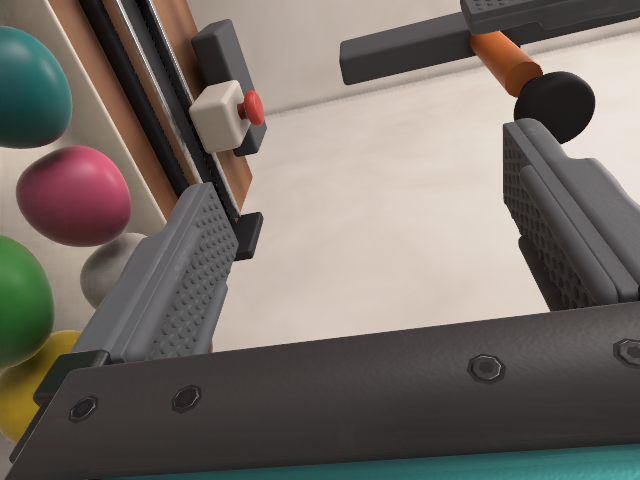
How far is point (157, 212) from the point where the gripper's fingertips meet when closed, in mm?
100

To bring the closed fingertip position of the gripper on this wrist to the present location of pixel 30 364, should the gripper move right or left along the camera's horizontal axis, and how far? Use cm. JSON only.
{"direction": "left", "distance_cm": 8.1}

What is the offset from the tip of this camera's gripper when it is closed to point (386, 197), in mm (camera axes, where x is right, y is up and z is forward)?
(190, 113, 1207)

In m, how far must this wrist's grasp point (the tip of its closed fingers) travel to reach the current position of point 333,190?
1.33

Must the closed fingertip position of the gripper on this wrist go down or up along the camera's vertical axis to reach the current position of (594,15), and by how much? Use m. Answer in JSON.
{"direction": "up", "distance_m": 0.074}

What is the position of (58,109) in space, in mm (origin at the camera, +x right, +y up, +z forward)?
(-66, 33, 112)

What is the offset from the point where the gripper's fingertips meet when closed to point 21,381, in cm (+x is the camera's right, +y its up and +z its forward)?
(-8.2, -5.0, -4.8)

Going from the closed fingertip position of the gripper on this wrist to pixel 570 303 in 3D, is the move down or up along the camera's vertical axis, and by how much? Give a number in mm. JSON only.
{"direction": "down", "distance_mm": 31}

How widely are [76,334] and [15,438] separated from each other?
1.03 inches

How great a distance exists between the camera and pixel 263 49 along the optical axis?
2.07 m

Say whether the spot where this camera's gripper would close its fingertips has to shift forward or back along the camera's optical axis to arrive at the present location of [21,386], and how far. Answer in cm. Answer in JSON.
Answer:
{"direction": "back", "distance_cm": 4.9}

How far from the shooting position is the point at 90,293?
14.0 cm

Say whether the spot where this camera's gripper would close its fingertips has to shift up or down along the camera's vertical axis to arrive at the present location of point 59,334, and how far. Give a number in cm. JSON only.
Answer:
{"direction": "down", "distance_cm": 4.2}

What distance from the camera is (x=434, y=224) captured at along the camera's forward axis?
3.912ft

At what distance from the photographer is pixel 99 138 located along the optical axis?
0.599ft

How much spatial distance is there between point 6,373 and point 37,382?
0.034 feet

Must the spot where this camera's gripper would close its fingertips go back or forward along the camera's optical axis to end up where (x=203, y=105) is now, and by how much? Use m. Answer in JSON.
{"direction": "forward", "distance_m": 0.086}

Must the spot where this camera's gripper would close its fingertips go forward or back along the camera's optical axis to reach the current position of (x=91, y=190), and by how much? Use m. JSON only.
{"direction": "back", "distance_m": 0.030}

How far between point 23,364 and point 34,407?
0.037 ft

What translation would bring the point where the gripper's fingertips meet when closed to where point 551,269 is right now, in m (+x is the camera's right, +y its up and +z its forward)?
(0.045, -0.024, -0.042)
